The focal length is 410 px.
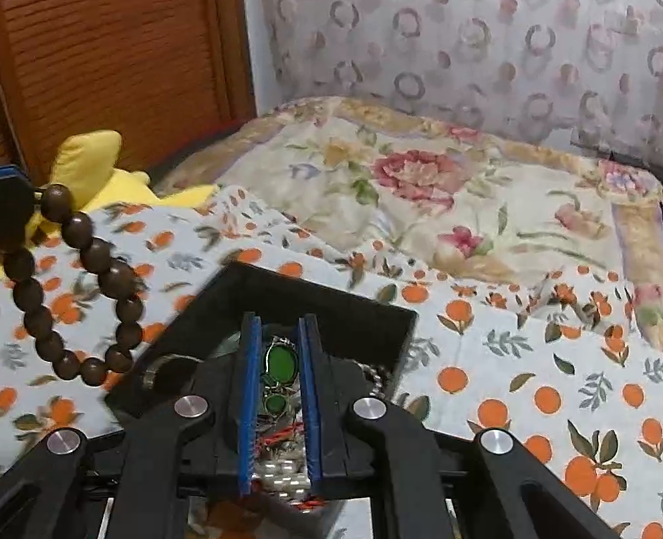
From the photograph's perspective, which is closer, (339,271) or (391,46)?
(339,271)

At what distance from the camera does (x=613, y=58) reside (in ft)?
4.47

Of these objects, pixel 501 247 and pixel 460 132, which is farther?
pixel 460 132

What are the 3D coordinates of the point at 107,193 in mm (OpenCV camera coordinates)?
(-363, -119, 593)

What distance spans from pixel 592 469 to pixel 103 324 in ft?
1.22

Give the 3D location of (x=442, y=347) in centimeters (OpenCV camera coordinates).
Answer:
(7.9, 5.6, 28.1)

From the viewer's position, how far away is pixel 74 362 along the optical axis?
0.504 ft

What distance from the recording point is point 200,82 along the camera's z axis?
3.669ft

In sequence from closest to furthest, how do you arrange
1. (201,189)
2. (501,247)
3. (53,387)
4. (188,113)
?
(53,387) < (201,189) < (501,247) < (188,113)

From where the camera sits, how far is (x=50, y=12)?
58.8 centimetres

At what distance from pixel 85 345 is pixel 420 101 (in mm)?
1988

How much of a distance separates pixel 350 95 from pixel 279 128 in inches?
40.76

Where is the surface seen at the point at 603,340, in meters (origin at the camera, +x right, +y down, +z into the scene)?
(0.216, 0.061, 0.270)

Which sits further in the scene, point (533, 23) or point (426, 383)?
point (533, 23)

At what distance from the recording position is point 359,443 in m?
0.08

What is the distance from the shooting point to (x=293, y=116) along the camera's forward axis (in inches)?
49.40

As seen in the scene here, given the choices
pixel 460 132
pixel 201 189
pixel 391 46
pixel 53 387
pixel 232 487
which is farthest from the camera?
pixel 391 46

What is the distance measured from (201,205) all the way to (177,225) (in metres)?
0.28

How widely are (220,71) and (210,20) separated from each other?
17.6 cm

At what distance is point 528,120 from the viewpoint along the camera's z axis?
1749 millimetres

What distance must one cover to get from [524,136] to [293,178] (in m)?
1.40

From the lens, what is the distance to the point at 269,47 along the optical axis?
204.6 centimetres

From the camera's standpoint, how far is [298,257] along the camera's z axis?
1.173 ft
